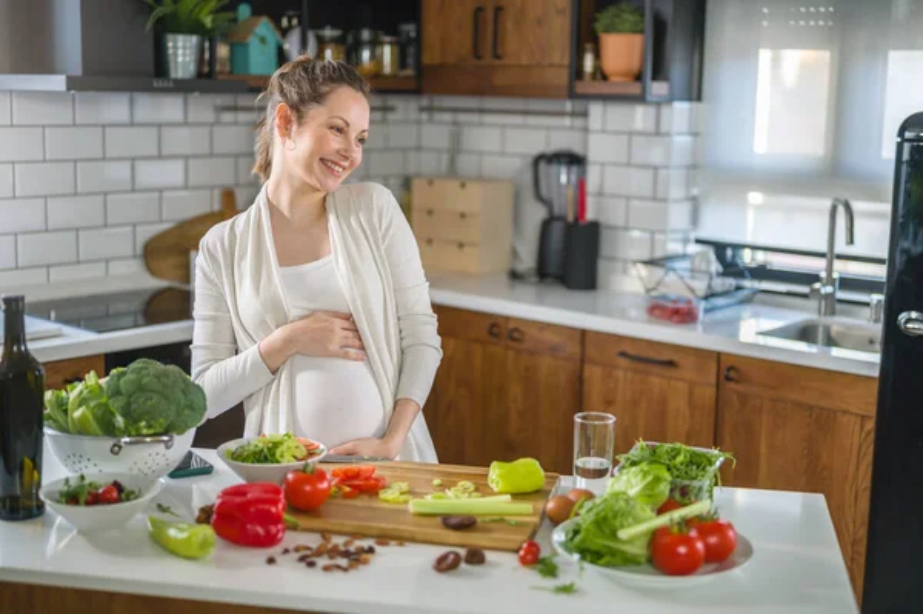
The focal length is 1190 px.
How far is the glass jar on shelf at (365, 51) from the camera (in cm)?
464.1
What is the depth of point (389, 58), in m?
4.711
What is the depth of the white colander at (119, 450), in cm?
201.8
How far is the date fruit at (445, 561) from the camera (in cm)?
182.6
